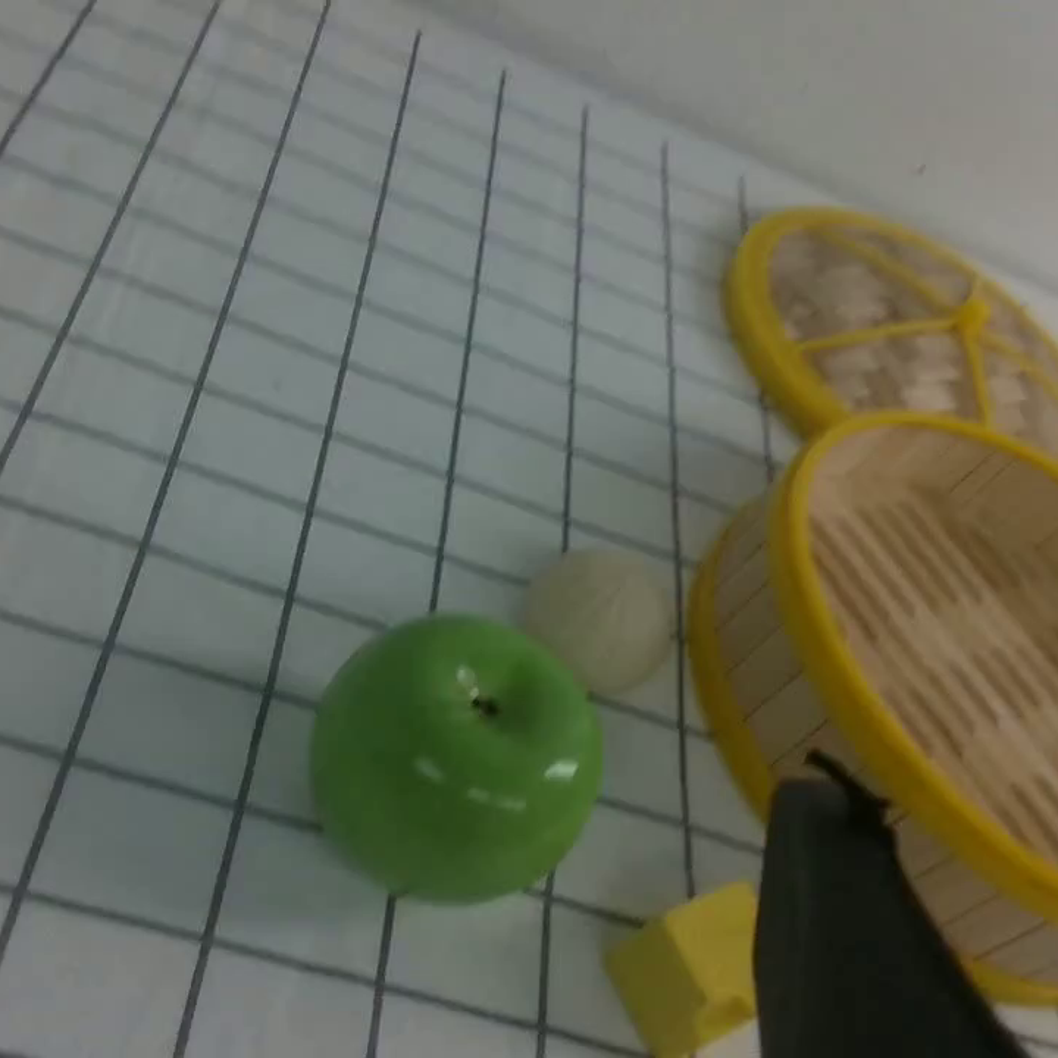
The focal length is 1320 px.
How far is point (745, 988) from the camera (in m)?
0.359
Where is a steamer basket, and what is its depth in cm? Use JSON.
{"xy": [961, 634], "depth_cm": 50.8}
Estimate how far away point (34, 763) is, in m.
0.355
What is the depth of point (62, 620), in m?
0.386
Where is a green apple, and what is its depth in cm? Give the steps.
Location: (459, 766)
Endpoints: (340, 668), (566, 849)
Span in pixels = √((566 − 340)² + (849 − 668)²) = 290 px
Actual span ≈ 7.6 cm
Depth = focal length × actual span ÷ span in pixels = 1320 × 7.6 ÷ 290 = 34.6 cm
